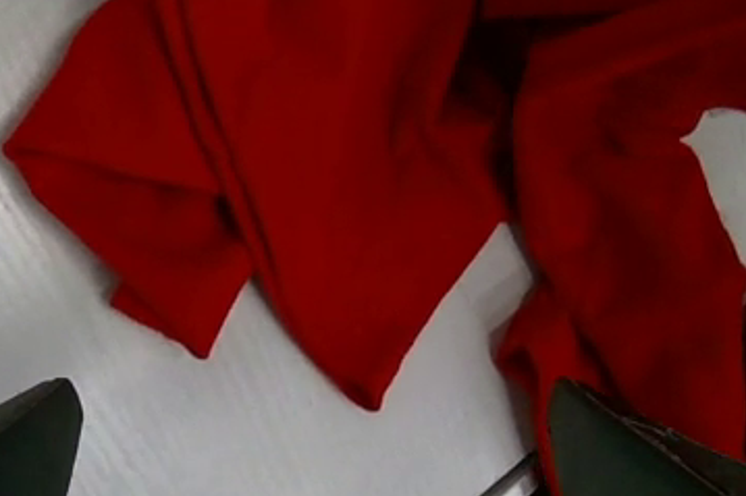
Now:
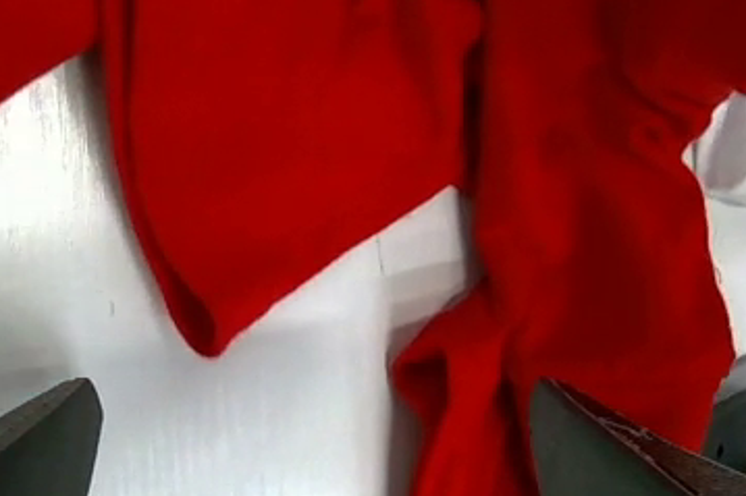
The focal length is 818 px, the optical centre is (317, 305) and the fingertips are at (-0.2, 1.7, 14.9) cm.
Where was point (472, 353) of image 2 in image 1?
[546, 337]
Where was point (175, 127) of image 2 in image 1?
[312, 292]
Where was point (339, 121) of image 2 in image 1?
[408, 228]
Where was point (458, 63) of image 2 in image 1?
[477, 153]
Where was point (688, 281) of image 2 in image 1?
[696, 234]
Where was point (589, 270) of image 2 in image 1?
[618, 249]
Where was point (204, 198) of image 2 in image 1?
[342, 322]
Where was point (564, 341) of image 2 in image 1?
[613, 304]
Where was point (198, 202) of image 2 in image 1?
[339, 326]
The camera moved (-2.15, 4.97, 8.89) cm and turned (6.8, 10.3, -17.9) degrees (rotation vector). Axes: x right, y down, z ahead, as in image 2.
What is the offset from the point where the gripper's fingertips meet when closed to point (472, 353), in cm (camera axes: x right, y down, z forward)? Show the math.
Match in image 1: (546, 337)
Lens distortion: small
With the camera's turn undone = (546, 337) rotated by (-6.8, -10.3, 17.9) degrees = (363, 477)
Shift in y = 477 − 353 = 124 px
Pixels from centre = 477 − 305 = 172 px
Depth = (focal length × move down − pixels from centre × move ahead) ÷ shift = (818 × 4.97 − 172 × 8.89) ÷ 124 = (4065.46 − 1529.08) ÷ 124 = 2536.38 ÷ 124 = 20.5 cm
Right of the camera = (x − centre x) × depth ÷ focal length = (472 − 317) × 20.5 ÷ 818 = 3.9 cm
Down from the camera = (y − centre y) × depth ÷ focal length = (353 − 305) × 20.5 ÷ 818 = 1.2 cm
From the fingertips = (right, down, depth) − fingertips = (3.9, 1.2, 20.5) − (-0.2, 1.7, 14.9) = (4.1, -0.5, 5.6) cm
Would the fingertips close on that exact spot? no
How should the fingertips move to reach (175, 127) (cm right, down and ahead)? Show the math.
Match in image 1: (312, 292)
Lens distortion: small
With the camera's turn undone = (312, 292) rotated by (-6.8, -10.3, 17.9) degrees = (154, 364)
Shift in y = 364 − 127 = 237 px
Pixels from centre = 364 − 305 = 59 px
Depth = (focal length × move down − pixels from centre × move ahead) ÷ shift = (818 × 4.97 − 59 × 8.89) ÷ 237 = (4065.46 − 524.51) ÷ 237 = 3540.95 ÷ 237 = 14.9 cm
Right of the camera = (x − centre x) × depth ÷ focal length = (175 − 317) × 14.9 ÷ 818 = -2.6 cm
Down from the camera = (y − centre y) × depth ÷ focal length = (127 − 305) × 14.9 ÷ 818 = -3.2 cm
From the fingertips = (right, down, depth) − fingertips = (-2.6, -3.2, 14.9) − (-0.2, 1.7, 14.9) = (-2.4, -4.9, 0.0) cm
Would the fingertips close on that exact spot? no
